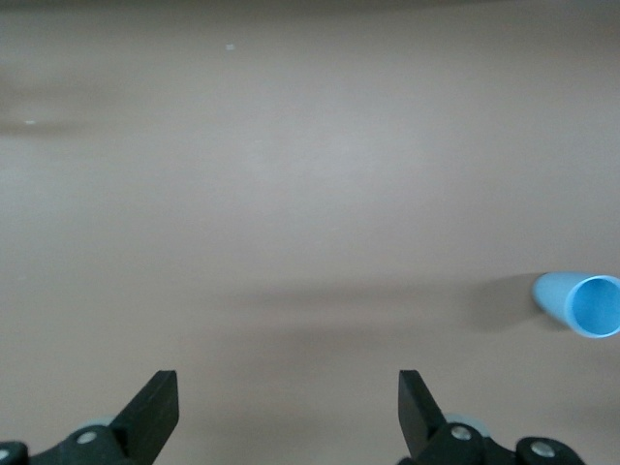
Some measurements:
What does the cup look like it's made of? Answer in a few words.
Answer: Smooth plastic, it seems
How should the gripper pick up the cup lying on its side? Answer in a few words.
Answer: Gently, across its sides
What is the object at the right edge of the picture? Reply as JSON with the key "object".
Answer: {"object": "blue cup"}
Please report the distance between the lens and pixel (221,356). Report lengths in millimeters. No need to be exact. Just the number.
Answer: 592
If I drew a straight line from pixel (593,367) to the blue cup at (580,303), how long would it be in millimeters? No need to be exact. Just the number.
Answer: 118
